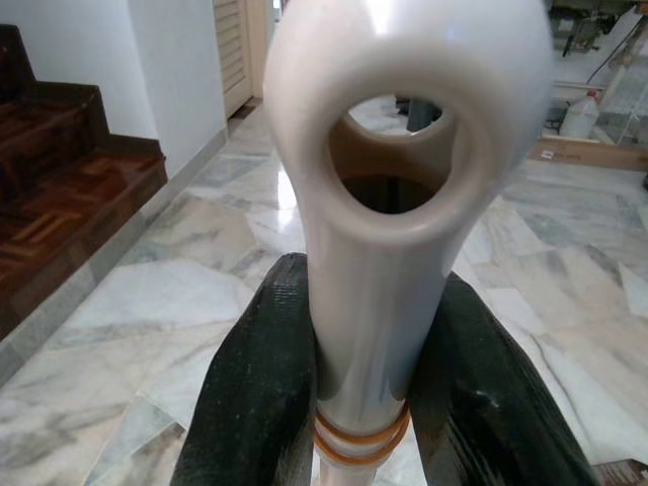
1. For the log: distance between the surface at x=422, y=293 and the surface at x=510, y=64?
A) 36 millimetres
B) 17 millimetres
A
2. Answer this for the image: the surface at x=422, y=293 closer to the camera than the surface at x=77, y=390?
A) No
B) Yes
B
3. depth from camera for the surface at x=510, y=64
A) 61 millimetres
B) 42 millimetres
A
4. Which lies at a shorter distance from the camera: the surface at x=618, y=395 or the surface at x=117, y=259?
A) the surface at x=117, y=259
B) the surface at x=618, y=395
B
5. please estimate depth for the surface at x=116, y=311
A) 1045 millimetres
B) 1576 millimetres
A
6. Depth to the surface at x=575, y=346, please.
A) 2219 millimetres
B) 1022 millimetres
B
7. How much is the distance from the surface at x=618, y=395 to the surface at x=575, y=346?
A) 593 millimetres
B) 282 millimetres
C) 135 millimetres
D) 1243 millimetres
C
